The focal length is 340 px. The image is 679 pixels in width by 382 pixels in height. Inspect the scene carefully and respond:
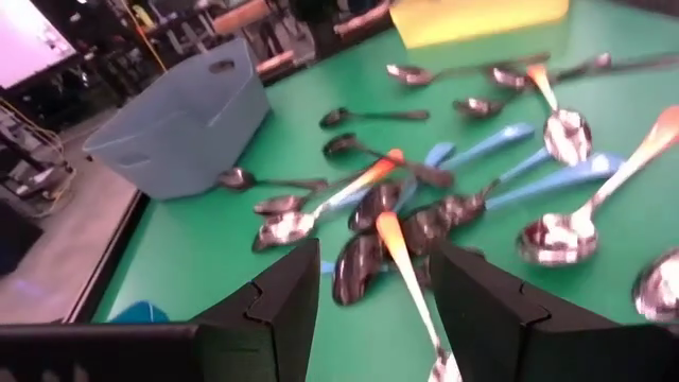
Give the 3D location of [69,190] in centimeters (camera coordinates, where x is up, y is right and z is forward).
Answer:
(3.7, -261.7, 324.9)

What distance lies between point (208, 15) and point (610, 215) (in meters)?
4.00

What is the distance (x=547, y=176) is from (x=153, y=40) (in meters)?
4.14

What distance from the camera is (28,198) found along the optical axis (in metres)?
3.18

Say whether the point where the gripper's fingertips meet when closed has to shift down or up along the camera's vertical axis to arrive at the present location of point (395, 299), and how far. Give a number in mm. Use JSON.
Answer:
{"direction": "down", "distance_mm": 60}

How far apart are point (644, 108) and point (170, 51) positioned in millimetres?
4239

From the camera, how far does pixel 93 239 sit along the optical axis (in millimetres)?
2362

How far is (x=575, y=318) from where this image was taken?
0.194ft

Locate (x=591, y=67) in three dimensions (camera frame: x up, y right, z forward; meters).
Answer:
(0.134, 0.262, 0.358)

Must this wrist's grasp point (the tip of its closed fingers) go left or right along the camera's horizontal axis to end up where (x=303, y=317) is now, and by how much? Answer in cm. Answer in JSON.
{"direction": "left", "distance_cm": 2.0}

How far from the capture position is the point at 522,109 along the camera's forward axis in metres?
0.35

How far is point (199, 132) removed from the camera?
0.44 metres

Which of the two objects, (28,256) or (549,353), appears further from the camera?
(28,256)

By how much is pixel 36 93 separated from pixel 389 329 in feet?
19.05

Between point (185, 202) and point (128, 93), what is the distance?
196.09 inches

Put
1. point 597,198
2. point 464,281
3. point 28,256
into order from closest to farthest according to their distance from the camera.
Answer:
1. point 464,281
2. point 597,198
3. point 28,256

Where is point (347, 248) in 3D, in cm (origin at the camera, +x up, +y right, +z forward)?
(-4.6, 0.4, 28.8)

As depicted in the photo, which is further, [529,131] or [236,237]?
[236,237]

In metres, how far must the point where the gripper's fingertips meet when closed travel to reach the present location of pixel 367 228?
0.20

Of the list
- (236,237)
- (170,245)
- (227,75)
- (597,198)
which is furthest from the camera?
(227,75)

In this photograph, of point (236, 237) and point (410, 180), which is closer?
point (410, 180)

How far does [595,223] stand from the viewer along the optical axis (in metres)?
0.24

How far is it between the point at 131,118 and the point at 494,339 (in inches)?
24.02

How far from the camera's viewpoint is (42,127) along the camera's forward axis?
438.8 centimetres

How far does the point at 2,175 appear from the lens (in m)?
3.26

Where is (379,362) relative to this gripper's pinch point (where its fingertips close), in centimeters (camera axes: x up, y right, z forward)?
(-9.3, 1.4, 11.9)

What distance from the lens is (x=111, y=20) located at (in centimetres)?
318.2
